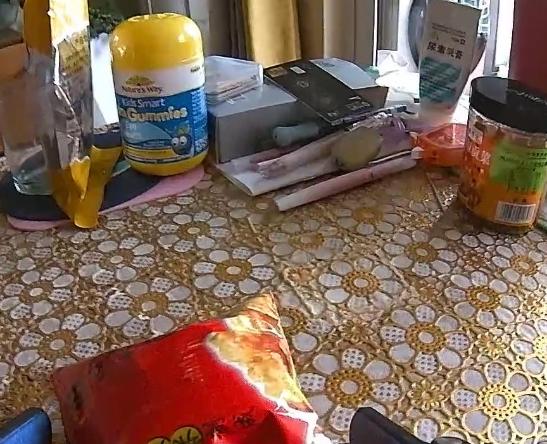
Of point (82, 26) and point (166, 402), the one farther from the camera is point (82, 26).
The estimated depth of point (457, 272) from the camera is 23.9 centimetres.
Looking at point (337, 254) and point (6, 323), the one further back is point (337, 254).
